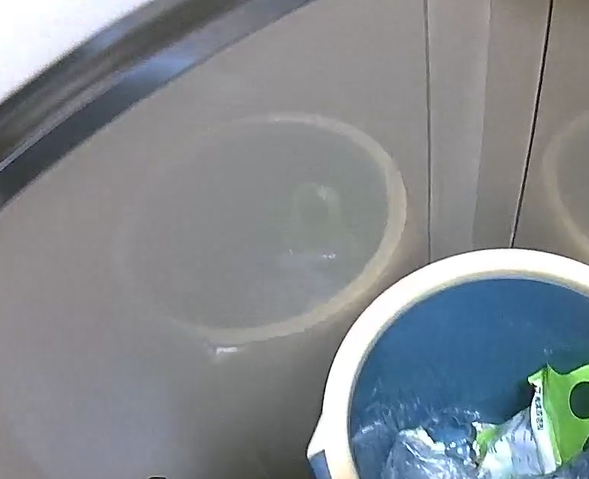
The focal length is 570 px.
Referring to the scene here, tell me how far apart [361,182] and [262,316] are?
110mm

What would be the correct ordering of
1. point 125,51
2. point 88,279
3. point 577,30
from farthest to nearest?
point 577,30
point 88,279
point 125,51

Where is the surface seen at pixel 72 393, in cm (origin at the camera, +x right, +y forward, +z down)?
(-12.0, 27.6, 7.5)

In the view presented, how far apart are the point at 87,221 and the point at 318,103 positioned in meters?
0.139

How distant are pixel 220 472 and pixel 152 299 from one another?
0.208 m

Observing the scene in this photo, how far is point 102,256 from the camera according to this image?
253 millimetres

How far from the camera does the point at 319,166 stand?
0.334 meters

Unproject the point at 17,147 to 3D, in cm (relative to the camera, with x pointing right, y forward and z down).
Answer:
(-10.6, 19.7, -3.9)

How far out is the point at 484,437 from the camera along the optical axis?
53.0cm

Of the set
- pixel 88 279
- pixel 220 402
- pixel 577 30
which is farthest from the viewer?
pixel 220 402

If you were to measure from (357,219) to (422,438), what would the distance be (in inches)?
11.30

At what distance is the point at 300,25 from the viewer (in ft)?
0.874

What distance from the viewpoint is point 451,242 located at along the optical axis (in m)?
0.528

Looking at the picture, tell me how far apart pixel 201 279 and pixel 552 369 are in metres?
0.374

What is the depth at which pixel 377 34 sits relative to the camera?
30.8 centimetres

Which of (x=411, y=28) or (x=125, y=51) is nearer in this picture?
(x=125, y=51)

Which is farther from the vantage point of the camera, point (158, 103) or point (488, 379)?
point (488, 379)

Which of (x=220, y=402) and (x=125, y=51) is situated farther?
(x=220, y=402)

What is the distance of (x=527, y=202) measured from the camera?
465 mm

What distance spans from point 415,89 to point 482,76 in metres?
0.084

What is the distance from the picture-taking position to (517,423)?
523 millimetres

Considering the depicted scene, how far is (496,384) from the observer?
0.553 m

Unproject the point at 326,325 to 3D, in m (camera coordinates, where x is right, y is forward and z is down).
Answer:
(0.025, 0.437, 0.067)
